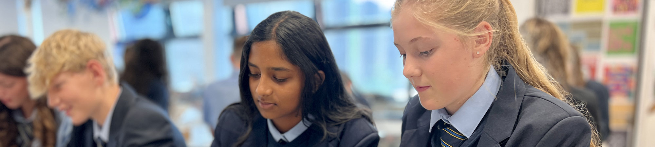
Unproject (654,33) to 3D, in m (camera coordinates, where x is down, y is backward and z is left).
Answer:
(-0.29, -3.00, -2.39)

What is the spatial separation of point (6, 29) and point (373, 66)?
15.1 feet

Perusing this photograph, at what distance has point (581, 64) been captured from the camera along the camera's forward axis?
117 inches

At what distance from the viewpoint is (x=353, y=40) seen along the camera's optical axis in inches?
174

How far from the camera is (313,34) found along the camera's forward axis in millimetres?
1144

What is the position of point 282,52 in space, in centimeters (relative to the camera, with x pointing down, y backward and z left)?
(-6, -109, 12)

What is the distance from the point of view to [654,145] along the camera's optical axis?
325 centimetres

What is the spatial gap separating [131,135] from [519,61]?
53.7 inches

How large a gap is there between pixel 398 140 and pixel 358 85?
0.88 meters

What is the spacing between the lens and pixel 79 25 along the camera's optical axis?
5664 millimetres

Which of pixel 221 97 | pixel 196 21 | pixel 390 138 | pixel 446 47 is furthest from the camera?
pixel 196 21

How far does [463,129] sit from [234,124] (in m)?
0.73

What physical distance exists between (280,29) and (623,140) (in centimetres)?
343

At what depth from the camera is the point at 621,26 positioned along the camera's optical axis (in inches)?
121

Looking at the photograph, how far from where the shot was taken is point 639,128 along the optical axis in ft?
10.6

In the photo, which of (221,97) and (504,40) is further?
(221,97)

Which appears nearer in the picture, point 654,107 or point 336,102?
point 336,102

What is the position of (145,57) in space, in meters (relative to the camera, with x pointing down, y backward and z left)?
(-0.12, -3.22, 1.42)

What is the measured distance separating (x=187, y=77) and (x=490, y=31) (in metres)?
5.01

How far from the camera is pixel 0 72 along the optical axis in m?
1.88

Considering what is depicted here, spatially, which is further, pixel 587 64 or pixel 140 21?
pixel 140 21

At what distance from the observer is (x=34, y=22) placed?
217 inches

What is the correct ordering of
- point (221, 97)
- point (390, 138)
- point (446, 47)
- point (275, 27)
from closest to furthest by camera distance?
point (446, 47)
point (275, 27)
point (221, 97)
point (390, 138)
